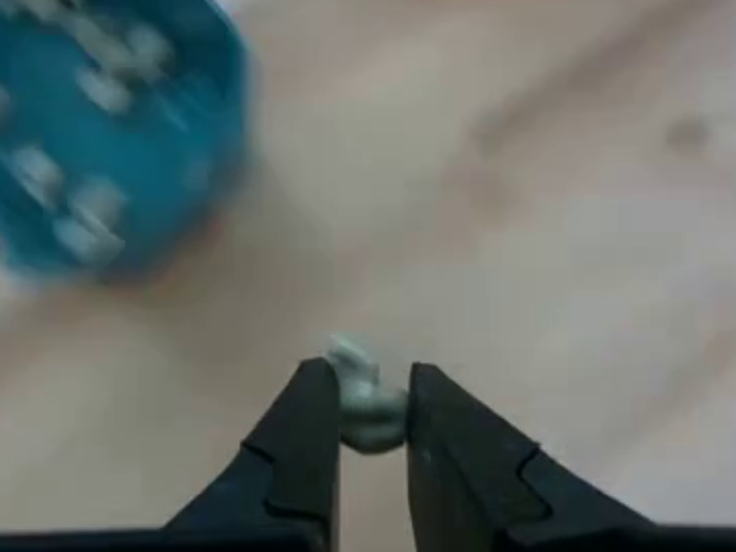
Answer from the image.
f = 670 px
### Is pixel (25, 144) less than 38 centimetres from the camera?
yes

